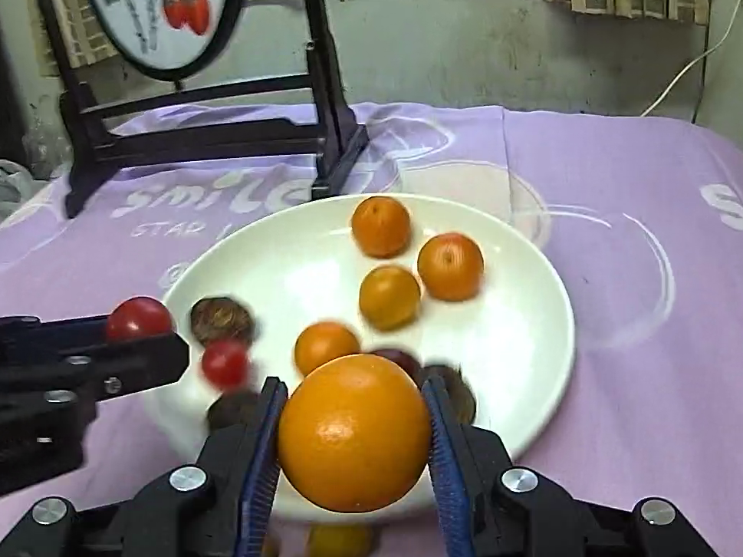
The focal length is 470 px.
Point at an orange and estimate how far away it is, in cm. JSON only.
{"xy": [354, 425], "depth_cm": 9.3}
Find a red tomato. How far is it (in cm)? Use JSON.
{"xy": [137, 318], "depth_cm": 16.2}
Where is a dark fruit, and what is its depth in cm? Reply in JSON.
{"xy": [218, 318], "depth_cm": 28.8}
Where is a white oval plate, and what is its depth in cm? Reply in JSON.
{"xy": [295, 265], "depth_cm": 35.3}
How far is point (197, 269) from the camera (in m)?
0.33
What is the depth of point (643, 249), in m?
0.30
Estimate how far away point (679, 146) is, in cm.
40.2
